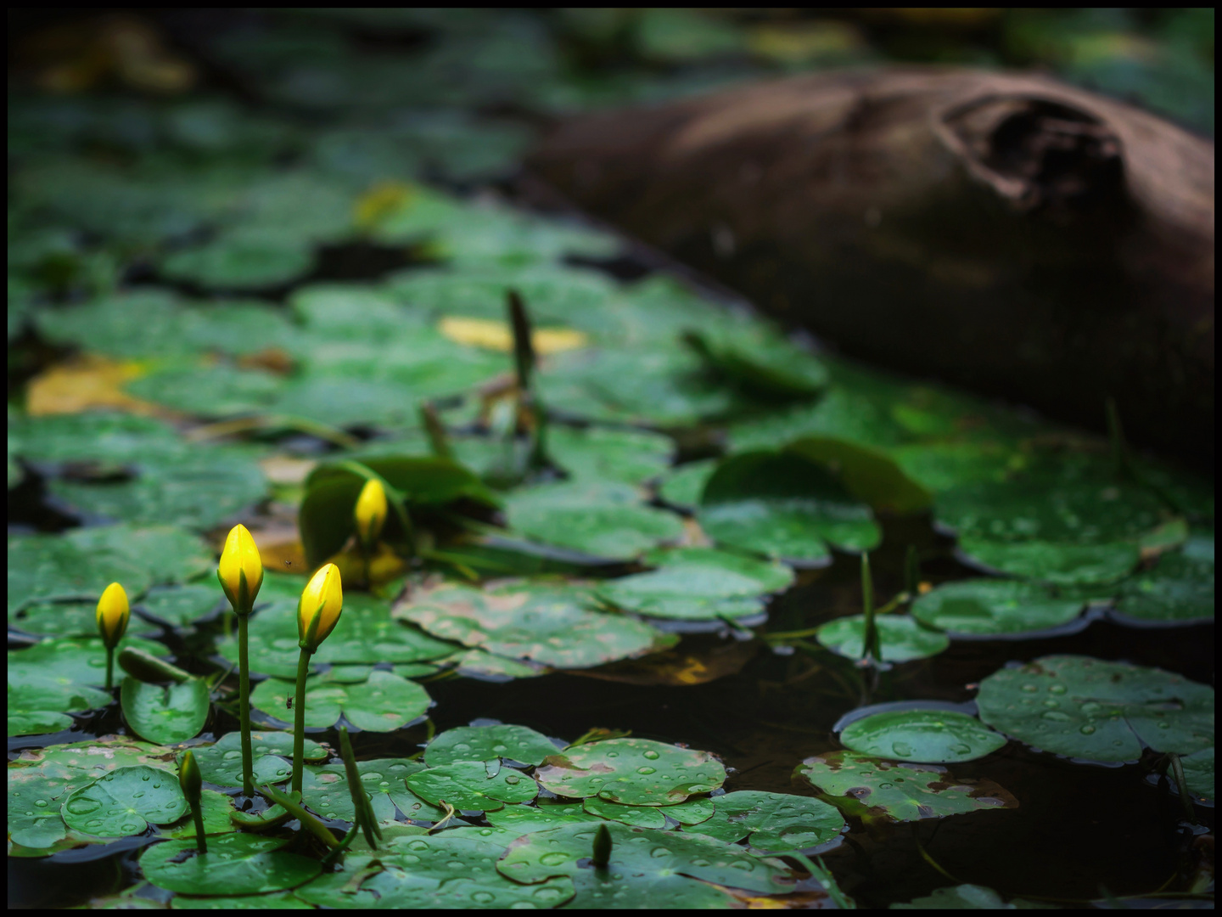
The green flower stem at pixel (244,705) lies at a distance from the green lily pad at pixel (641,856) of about 13 cm.
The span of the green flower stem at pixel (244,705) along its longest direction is 5 cm.
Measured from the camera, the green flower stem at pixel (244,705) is 45 cm away.
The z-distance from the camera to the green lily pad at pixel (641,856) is 47 cm.
